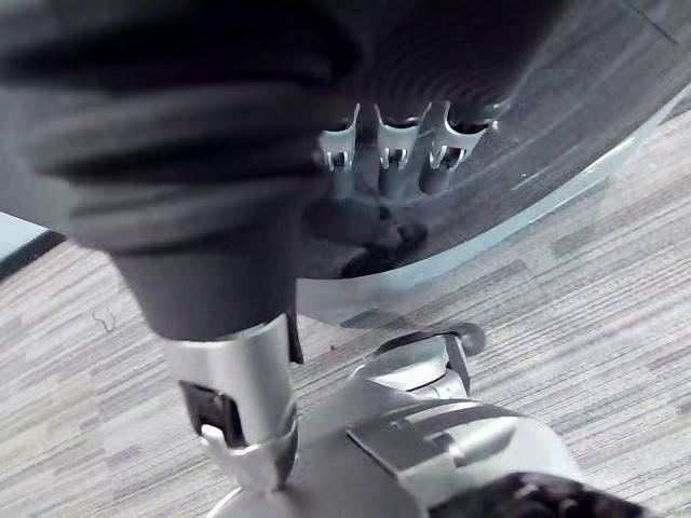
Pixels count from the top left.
Who's closer to the camera, the point at (409, 296) or the point at (205, 98)? Answer in a sentence. I'd say the point at (205, 98).
Distance of the point at (628, 439) from camera < 90 cm? Yes.
What is the distance between the camera and the point at (199, 308)? Answer in a sentence. I'd say 5.6 cm.
From where the camera stands, is the point at (514, 362) or the point at (72, 450) closer? Answer in a sentence. The point at (514, 362) is nearer the lens.
